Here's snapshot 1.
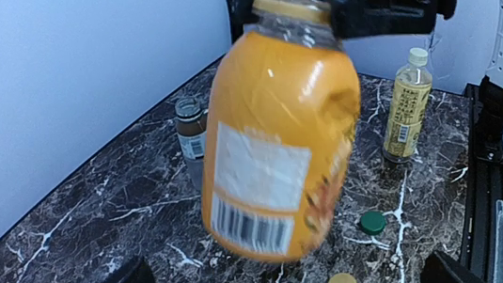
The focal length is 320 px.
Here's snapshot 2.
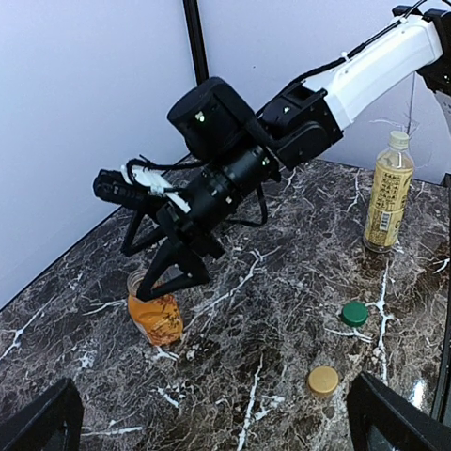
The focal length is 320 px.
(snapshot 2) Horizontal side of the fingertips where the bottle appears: right
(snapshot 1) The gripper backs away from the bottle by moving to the left.
